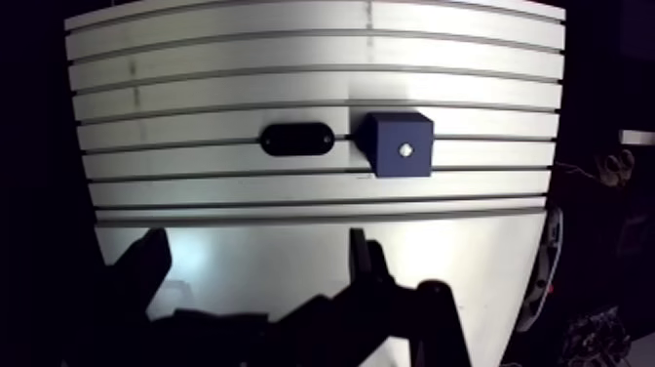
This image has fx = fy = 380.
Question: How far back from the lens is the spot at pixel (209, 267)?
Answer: I'd say 0.593 m.

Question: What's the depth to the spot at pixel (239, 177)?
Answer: Close to 0.550 m.

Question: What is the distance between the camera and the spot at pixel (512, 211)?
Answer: That's 0.585 m.

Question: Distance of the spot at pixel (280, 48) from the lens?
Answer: Depth: 0.480 m.

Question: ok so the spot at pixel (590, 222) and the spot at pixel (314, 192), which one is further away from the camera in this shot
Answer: The spot at pixel (590, 222) is more distant.

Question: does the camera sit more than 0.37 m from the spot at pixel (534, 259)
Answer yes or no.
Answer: Yes

